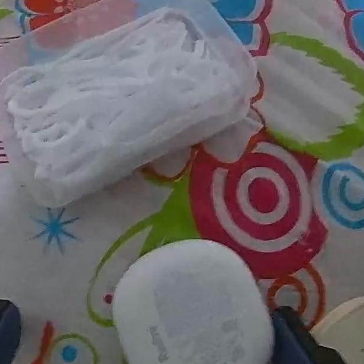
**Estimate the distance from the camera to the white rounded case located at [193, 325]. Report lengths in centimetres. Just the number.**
9.9

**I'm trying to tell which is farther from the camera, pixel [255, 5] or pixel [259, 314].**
pixel [255, 5]

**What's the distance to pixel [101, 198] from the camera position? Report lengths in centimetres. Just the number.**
12.7

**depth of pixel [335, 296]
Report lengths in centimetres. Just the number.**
12.2

